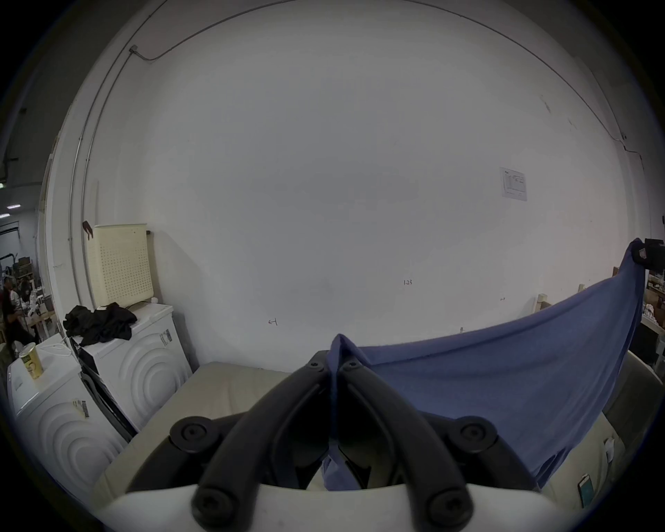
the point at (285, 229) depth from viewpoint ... 33.0 inches
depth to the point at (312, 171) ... 30.8 inches
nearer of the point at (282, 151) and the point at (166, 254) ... the point at (282, 151)
